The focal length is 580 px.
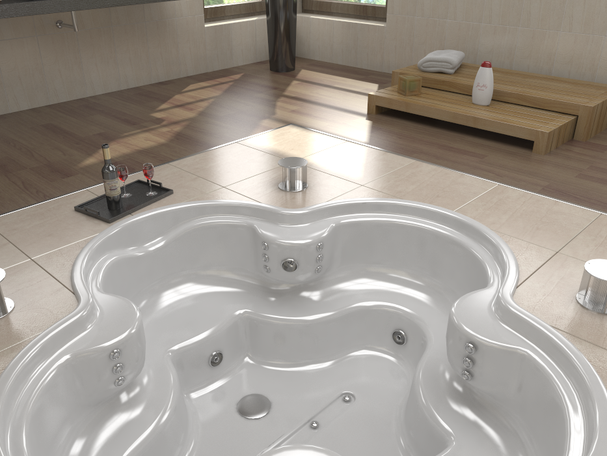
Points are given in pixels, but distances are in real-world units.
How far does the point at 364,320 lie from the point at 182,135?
1757mm

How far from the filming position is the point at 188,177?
3061 millimetres

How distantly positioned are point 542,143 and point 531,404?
1891 millimetres

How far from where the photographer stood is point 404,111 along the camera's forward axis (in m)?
3.90

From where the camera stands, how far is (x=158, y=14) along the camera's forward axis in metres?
4.78

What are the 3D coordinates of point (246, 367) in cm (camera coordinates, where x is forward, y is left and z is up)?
(268, 27, -65)

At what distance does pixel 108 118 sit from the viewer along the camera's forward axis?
159 inches

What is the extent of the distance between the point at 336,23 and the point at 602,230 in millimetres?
3679

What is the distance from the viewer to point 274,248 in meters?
2.56

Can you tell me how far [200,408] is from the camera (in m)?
2.44

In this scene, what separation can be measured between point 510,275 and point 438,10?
3.24 metres

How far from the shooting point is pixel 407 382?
2.59 meters

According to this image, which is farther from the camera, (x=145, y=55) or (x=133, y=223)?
(x=145, y=55)

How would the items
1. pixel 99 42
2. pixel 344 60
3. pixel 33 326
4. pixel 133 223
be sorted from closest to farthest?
pixel 33 326, pixel 133 223, pixel 99 42, pixel 344 60

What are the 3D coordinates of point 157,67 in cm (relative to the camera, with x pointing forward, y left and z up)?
(493, 125, 138)

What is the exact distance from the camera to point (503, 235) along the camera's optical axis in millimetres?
2475

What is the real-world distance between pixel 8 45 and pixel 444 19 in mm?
3311

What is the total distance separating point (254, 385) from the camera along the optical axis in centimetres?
257

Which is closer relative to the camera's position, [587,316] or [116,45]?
[587,316]

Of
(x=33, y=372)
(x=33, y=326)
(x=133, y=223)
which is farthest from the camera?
(x=133, y=223)

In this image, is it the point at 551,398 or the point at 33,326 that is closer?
the point at 551,398

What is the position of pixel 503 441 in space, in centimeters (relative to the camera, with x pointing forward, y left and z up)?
(196, -67, -72)

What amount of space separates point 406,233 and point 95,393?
1.52 m
